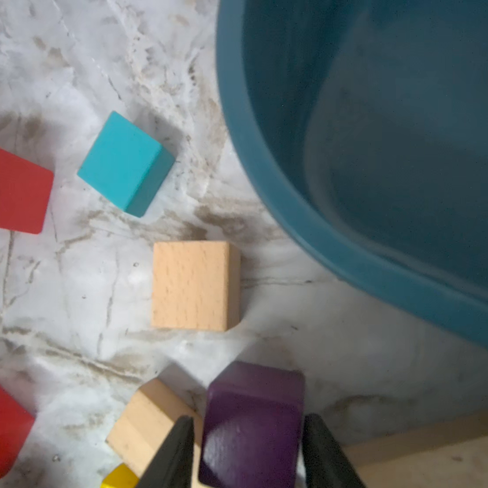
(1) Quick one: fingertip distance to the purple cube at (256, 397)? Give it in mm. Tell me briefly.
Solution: The straight-line distance between the gripper tips and the purple cube at (256, 397) is 17 mm.
